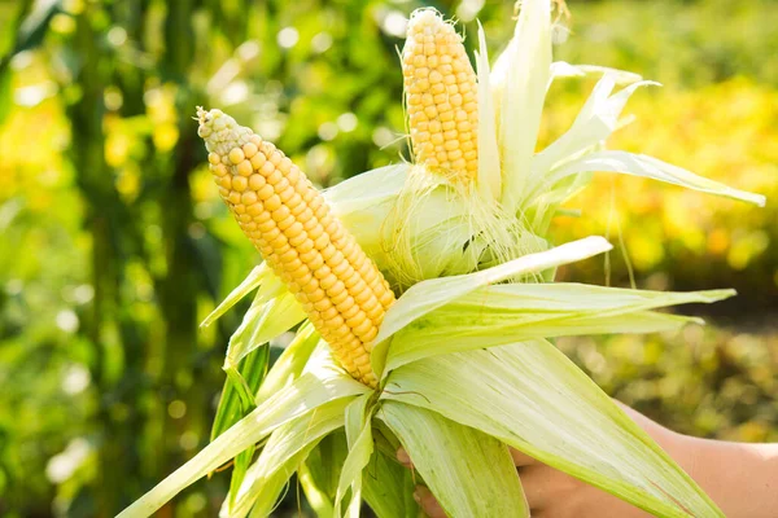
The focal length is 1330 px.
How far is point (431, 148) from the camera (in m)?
0.80
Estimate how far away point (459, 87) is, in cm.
80.5
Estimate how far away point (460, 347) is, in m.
0.75
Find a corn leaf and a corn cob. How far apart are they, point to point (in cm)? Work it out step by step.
Corn leaf: pixel (537, 316), depth ≈ 72.4 cm
Corn cob: pixel (298, 240), depth ≈ 72.8 cm
Offset across the image ≈ 13.6 cm
Depth offset = 72.8 - 72.4 = 0.4 cm
Distance = sqrt(offset across the image^2 + depth offset^2) = sqrt(13.6^2 + 0.4^2) = 13.6 cm
